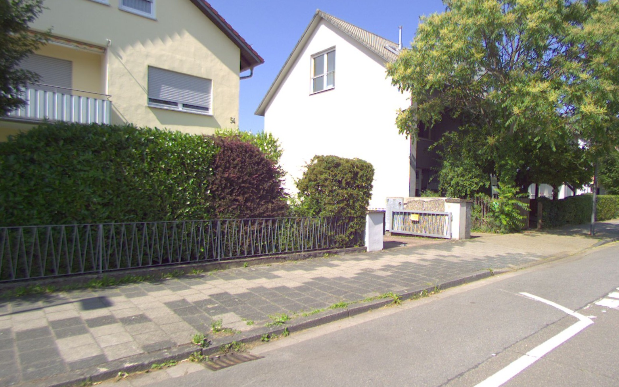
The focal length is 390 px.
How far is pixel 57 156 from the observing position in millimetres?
6251

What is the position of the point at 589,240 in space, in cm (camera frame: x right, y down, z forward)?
(949, 153, 1293)

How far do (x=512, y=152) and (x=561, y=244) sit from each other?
4.21 meters

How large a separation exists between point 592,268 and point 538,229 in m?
8.46

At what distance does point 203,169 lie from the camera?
7.45 metres

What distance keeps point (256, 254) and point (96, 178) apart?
3194 mm

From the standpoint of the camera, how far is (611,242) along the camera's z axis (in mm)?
13084

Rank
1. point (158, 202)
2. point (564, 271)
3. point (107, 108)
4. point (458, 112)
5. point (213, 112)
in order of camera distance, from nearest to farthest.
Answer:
point (158, 202), point (564, 271), point (107, 108), point (213, 112), point (458, 112)

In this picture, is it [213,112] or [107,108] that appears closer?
[107,108]

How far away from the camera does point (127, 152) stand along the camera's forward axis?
262 inches

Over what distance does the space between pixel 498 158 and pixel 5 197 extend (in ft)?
49.6

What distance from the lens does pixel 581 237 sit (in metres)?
13.5

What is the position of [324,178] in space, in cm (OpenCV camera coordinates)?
(34, -34, 904)

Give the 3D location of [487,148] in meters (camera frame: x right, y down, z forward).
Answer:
(7.06, -1.69, 15.27)

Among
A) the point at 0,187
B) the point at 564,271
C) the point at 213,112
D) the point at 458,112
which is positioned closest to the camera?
the point at 0,187

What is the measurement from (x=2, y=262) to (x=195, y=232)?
274 centimetres

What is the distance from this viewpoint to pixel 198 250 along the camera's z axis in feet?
23.9

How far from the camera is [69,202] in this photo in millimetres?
6191

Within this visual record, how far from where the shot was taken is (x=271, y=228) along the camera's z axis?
27.6ft

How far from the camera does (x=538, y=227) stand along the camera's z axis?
1699 cm

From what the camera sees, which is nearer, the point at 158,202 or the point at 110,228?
the point at 110,228

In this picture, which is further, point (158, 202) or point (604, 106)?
point (604, 106)

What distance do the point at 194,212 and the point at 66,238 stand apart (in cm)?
197
